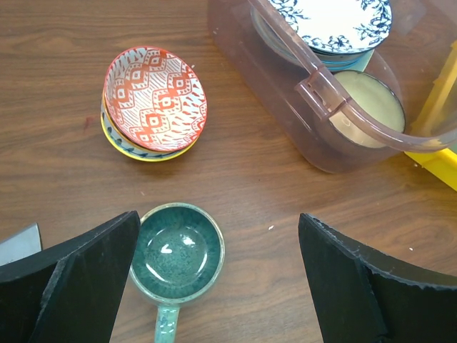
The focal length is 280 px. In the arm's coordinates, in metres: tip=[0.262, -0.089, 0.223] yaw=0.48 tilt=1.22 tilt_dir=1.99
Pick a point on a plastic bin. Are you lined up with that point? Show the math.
Plastic bin: pixel (318, 93)
Spot straight below the gripper: (196, 255)
Gap right in the image ≈ 0.103 m
Gap up in the image ≈ 0.142 m
Image right, in the arm's axes = (cos(yaw), sin(yaw)) = (cos(0.48), sin(0.48)) = (0.887, 0.462)
Image up, in the arm's axes = (-sin(yaw), cos(yaw)) = (-0.462, 0.887)
Move = gap right × image right + gap up × image up = 0.103 × (0.887, 0.462) + 0.142 × (-0.462, 0.887) = (0.026, 0.174) m
New position = tip + move = (0.262, -0.089) + (0.026, 0.174) = (0.288, 0.085) m
Length of the move = √(0.026² + 0.174²) = 0.176 m
Lined up (within 0.02 m)? 0.176 ≥ 0.02, so no
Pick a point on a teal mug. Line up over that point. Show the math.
Teal mug: pixel (178, 249)
Spot straight below the gripper: (196, 255)
Gap right in the image ≈ -0.021 m
Gap up in the image ≈ 0.007 m
Image right, in the arm's axes = (cos(yaw), sin(yaw)) = (cos(0.48), sin(0.48)) = (0.887, 0.462)
Image up, in the arm's axes = (-sin(yaw), cos(yaw)) = (-0.462, 0.887)
Move = gap right × image right + gap up × image up = -0.021 × (0.887, 0.462) + 0.007 × (-0.462, 0.887) = (-0.022, -0.003) m
New position = tip + move = (0.262, -0.089) + (-0.022, -0.003) = (0.240, -0.092) m
Length of the move = √((-0.022)² + (-0.003)²) = 0.022 m
Lined up before the move (within 0.02 m)? 0.022 ≥ 0.02, so no
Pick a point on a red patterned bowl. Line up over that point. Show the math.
Red patterned bowl: pixel (155, 98)
Spot straight below the gripper: (196, 255)
Gap right in the image ≈ -0.063 m
Gap up in the image ≈ 0.184 m
Image right, in the arm's axes = (cos(yaw), sin(yaw)) = (cos(0.48), sin(0.48)) = (0.887, 0.462)
Image up, in the arm's axes = (-sin(yaw), cos(yaw)) = (-0.462, 0.887)
Move = gap right × image right + gap up × image up = -0.063 × (0.887, 0.462) + 0.184 × (-0.462, 0.887) = (-0.141, 0.134) m
New position = tip + move = (0.262, -0.089) + (-0.141, 0.134) = (0.121, 0.045) m
Length of the move = √((-0.141)² + 0.134²) = 0.195 m
Lined up before the move (within 0.02 m)? 0.195 ≥ 0.02, so no
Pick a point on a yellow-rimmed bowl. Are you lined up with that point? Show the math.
Yellow-rimmed bowl: pixel (143, 151)
Spot straight below the gripper: (196, 255)
Gap right in the image ≈ -0.067 m
Gap up in the image ≈ 0.105 m
Image right, in the arm's axes = (cos(yaw), sin(yaw)) = (cos(0.48), sin(0.48)) = (0.887, 0.462)
Image up, in the arm's axes = (-sin(yaw), cos(yaw)) = (-0.462, 0.887)
Move = gap right × image right + gap up × image up = -0.067 × (0.887, 0.462) + 0.105 × (-0.462, 0.887) = (-0.108, 0.062) m
New position = tip + move = (0.262, -0.089) + (-0.108, 0.062) = (0.154, -0.027) m
Length of the move = √((-0.108)² + 0.062²) = 0.125 m
Lined up (within 0.02 m)? 0.125 ≥ 0.02, so no
